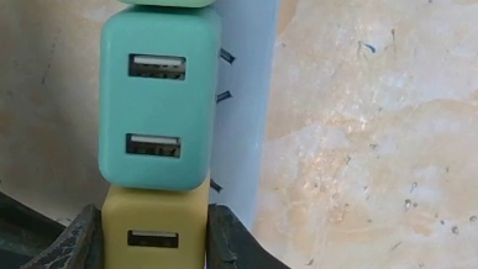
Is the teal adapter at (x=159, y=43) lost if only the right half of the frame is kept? Yes.
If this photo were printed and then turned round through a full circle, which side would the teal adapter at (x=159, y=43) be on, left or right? Left.
